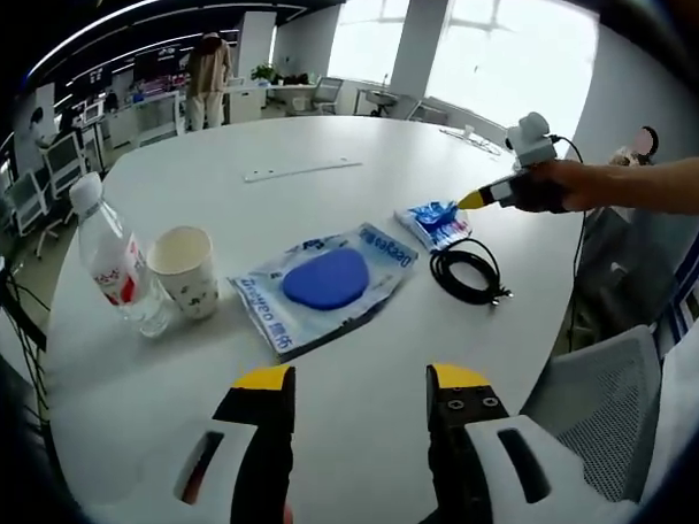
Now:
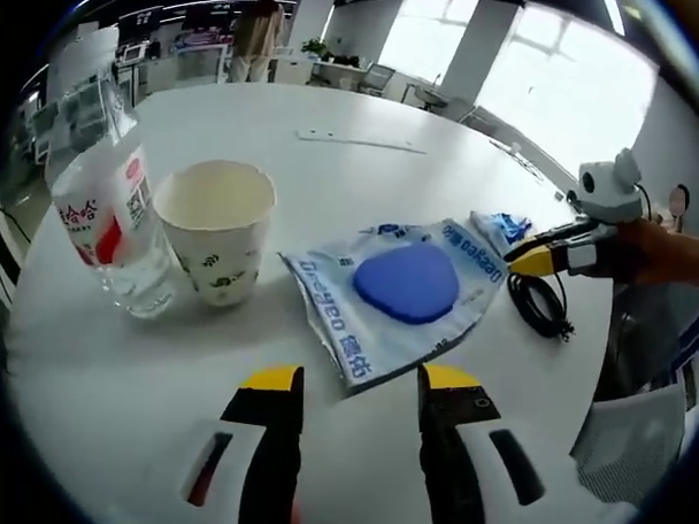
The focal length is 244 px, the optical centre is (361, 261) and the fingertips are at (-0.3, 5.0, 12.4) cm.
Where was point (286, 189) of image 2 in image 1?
[234, 228]
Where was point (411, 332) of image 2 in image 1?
[325, 316]
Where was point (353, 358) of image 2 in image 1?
[279, 336]
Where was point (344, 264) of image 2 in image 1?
[274, 277]
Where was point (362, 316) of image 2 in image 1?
[289, 310]
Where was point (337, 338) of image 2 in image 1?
[267, 325]
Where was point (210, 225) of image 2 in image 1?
[182, 269]
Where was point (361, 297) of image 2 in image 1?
[288, 297]
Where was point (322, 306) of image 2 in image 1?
[256, 306]
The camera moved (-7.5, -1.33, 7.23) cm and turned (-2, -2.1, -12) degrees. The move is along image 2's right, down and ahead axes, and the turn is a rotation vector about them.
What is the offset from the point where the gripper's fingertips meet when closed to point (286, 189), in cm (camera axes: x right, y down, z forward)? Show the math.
Match in image 1: (234, 228)
Lens distortion: too large to triangulate
Depth ≈ 25.7 cm
Right of the camera ≈ -8.4 cm
Down from the camera ≈ -8.2 cm
Offset = (right, down, depth) − fingertips = (-8.4, -8.2, 25.7) − (-0.3, 5.0, 12.4) = (-8.1, -13.2, 13.3) cm
Between the fingers? no
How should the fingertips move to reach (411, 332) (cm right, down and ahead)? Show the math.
Match in image 1: (325, 316)
Lens distortion: small
Without the rotation = (325, 316) rotated by (2, 2.1, 12) degrees = (325, 299)
Shift in x = 325 − 411 = -86 px
Pixels from centre = 325 − 361 = -36 px
Depth = (focal length × move right − pixels from centre × move ahead) / shift = (244 × (-7.5) − (-36) × 7.23) / (-86) = (-1830 − (-260.28)) / (-86) = -1569.72 / (-86) = 18.3 cm
Right of the camera ≈ 3.9 cm
Down from the camera ≈ 5.6 cm
Offset = (right, down, depth) − fingertips = (3.9, 5.6, 18.3) − (-0.3, 5.0, 12.4) = (4.2, 0.6, 5.9) cm
Between the fingers? no
